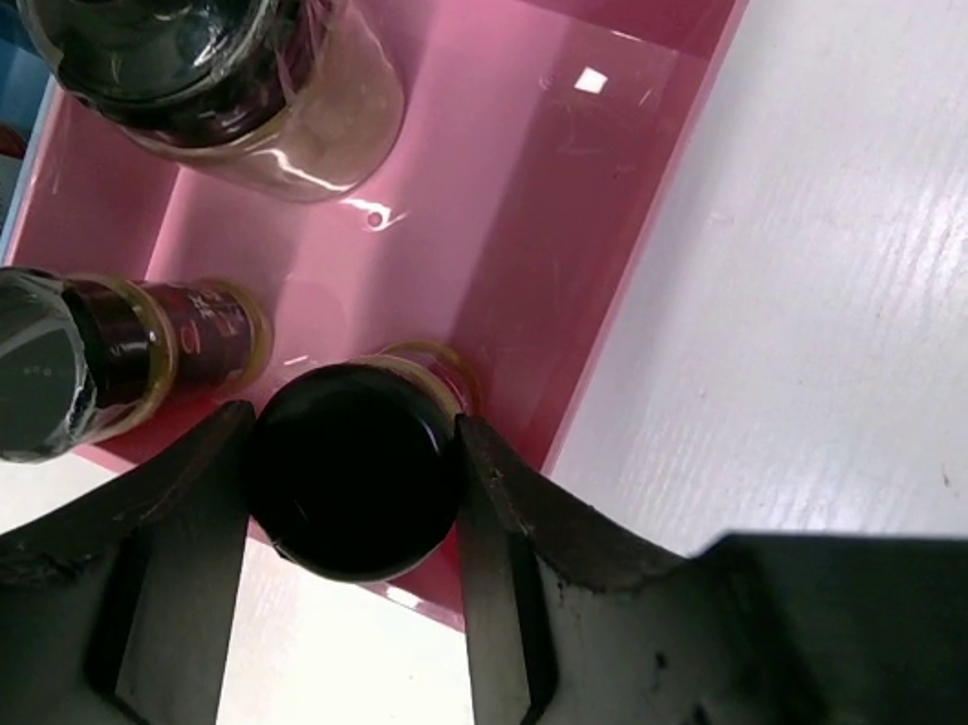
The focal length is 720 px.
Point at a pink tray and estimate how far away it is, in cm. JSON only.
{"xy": [555, 28], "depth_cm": 22.2}
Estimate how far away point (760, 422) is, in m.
0.220
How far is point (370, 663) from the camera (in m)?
0.247
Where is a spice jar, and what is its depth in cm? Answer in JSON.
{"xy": [46, 365], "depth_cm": 14.3}
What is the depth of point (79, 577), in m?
0.062
